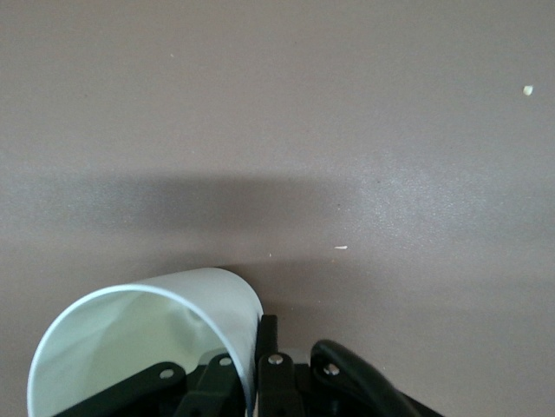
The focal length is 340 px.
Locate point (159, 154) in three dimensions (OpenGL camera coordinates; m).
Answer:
(-0.068, 0.031, -0.188)

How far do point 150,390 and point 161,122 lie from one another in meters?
0.138

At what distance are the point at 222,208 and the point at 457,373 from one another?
6.08 inches

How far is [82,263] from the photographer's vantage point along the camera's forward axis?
0.192 metres

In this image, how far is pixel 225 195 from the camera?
18.5 cm

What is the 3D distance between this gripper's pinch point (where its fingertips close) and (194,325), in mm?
43

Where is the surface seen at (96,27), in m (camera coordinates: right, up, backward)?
(-0.104, 0.104, -0.189)

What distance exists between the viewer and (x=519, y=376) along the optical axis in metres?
0.175

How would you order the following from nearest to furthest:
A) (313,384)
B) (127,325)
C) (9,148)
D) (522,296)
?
(313,384) → (127,325) → (522,296) → (9,148)

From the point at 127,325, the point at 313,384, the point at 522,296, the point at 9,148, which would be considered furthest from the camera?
the point at 9,148

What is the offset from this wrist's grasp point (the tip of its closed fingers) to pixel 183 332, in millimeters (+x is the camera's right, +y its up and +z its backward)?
(-42, -8, -20)

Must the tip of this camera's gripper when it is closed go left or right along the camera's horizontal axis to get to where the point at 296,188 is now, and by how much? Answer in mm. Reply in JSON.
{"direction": "right", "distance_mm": 20}

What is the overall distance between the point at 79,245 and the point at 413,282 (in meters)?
0.188

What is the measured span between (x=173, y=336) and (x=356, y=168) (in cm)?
13.4

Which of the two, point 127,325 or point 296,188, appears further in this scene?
point 296,188

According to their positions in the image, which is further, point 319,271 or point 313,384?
point 319,271

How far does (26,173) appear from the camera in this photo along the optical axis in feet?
0.637

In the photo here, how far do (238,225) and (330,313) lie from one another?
2.72 inches

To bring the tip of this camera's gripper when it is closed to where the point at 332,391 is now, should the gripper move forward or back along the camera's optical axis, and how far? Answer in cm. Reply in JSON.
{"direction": "back", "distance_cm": 6.2}

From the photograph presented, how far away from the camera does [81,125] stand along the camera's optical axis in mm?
191

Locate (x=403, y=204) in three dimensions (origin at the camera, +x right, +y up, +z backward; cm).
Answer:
(6.6, 0.3, -17.8)

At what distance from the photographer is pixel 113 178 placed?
190 millimetres

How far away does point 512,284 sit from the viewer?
174 millimetres

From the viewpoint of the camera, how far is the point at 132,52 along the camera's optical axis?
188mm

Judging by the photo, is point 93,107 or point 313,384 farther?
point 93,107

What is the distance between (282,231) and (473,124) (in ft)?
0.377

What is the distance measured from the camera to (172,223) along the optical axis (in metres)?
0.188
